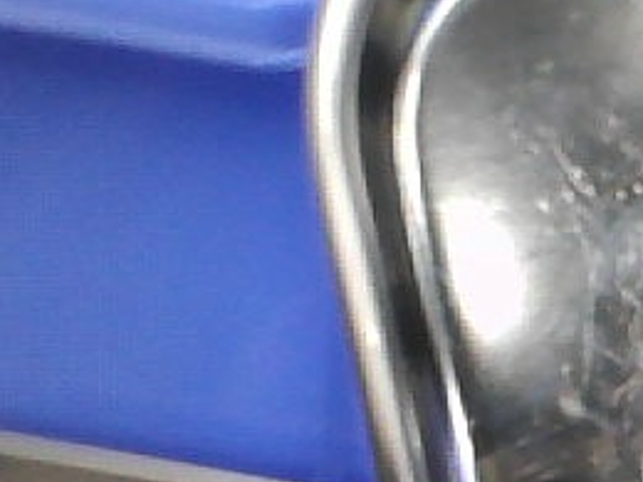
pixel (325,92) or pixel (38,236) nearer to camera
Pixel (325,92).

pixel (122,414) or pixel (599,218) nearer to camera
Pixel (599,218).

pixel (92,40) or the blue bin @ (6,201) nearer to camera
Pixel (92,40).

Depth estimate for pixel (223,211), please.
About 11.8 inches.

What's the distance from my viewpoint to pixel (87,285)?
About 12.9 inches.

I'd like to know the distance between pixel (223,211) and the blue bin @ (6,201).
About 2.3 inches.

